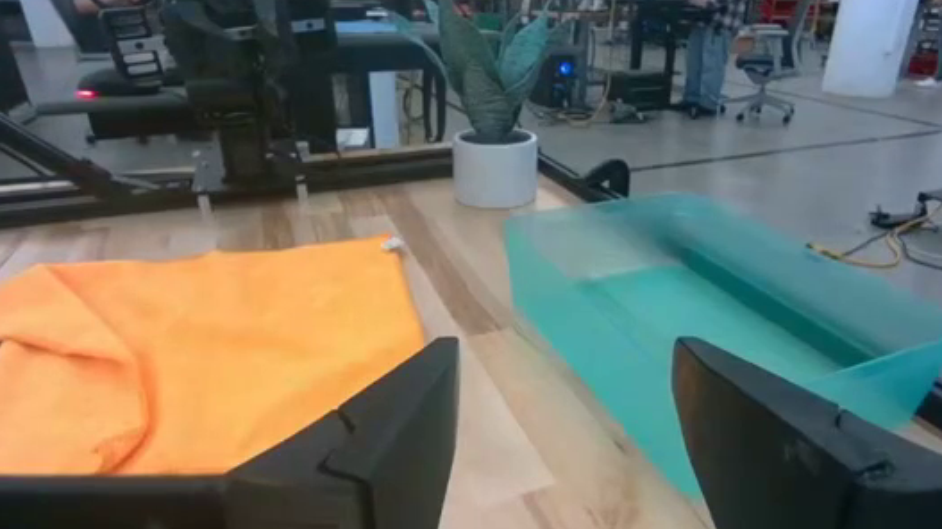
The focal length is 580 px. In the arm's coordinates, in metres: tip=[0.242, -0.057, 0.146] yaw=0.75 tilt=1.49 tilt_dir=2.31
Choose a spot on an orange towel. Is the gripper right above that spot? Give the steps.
Orange towel: pixel (170, 363)
Going straight down, the gripper lands: below the picture
Gap right in the picture ≈ -0.232 m
Gap up in the picture ≈ 0.230 m
Picture right, in the arm's axes = (cos(yaw), sin(yaw)) = (cos(0.75), sin(0.75)) = (0.732, 0.682)
Picture up, in the arm's axes = (-sin(yaw), cos(yaw)) = (-0.682, 0.732)
Move = gap right × picture right + gap up × picture up = -0.232 × (0.732, 0.682) + 0.230 × (-0.682, 0.732) = (-0.327, 0.010) m
Target = tip + move = (0.242, -0.057) + (-0.327, 0.010) = (-0.085, -0.047) m
Distance to move = √((-0.327)² + 0.010²) = 0.327 m
Lined up (within 0.02 m)? 0.327 ≥ 0.02, so no
